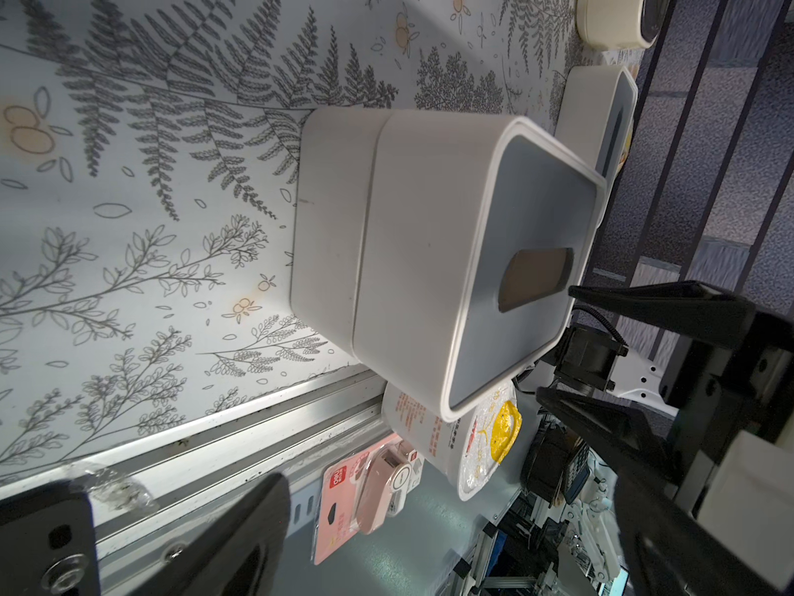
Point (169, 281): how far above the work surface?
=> 0 mm
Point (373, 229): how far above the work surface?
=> 66 mm
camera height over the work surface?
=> 181 mm
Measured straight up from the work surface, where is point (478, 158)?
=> 113 mm
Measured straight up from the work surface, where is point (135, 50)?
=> 0 mm
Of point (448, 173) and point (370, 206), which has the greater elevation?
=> Point (448, 173)
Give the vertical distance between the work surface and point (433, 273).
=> 104 mm
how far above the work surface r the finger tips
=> 146 mm
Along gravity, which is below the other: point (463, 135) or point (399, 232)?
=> Point (399, 232)
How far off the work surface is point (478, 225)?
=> 119 mm
